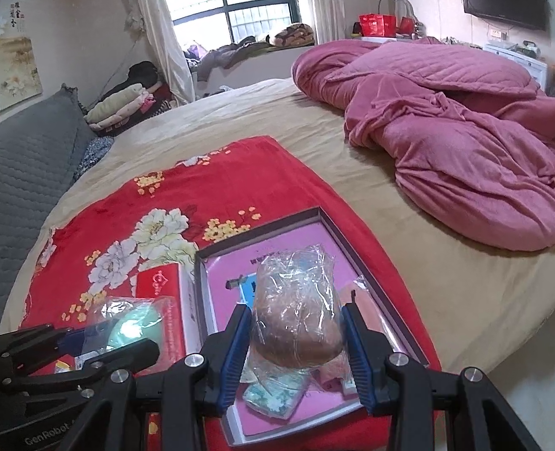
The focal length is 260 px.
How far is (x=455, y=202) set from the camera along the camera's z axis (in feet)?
1.112

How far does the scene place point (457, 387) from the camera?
0.054 metres

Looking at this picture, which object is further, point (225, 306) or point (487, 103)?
point (487, 103)

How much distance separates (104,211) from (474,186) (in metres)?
0.906

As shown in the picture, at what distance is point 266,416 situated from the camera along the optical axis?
22.5 cm

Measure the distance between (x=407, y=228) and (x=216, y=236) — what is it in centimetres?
34.3

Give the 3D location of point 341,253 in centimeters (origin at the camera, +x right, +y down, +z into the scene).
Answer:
(9.7, 4.2, 37.9)

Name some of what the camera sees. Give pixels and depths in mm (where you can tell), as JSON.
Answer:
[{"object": "clear bag", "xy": [295, 310]}, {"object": "shallow box", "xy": [212, 252], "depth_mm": 419}, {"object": "patterned packet", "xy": [274, 395], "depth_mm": 225}, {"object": "pink quilt", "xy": [468, 138], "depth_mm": 341}]

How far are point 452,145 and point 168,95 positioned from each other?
2.390 meters

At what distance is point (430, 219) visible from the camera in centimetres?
39.7

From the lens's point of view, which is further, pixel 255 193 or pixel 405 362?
pixel 255 193

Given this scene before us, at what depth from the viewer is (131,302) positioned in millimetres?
167

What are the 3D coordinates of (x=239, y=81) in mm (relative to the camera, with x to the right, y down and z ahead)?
(-458, -1633, 2595)

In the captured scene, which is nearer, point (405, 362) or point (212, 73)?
point (405, 362)

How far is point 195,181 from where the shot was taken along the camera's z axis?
2.136 ft

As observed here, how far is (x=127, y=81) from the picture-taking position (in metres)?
2.004

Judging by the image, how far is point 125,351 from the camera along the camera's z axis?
0.122m

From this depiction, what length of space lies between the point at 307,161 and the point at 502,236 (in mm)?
473
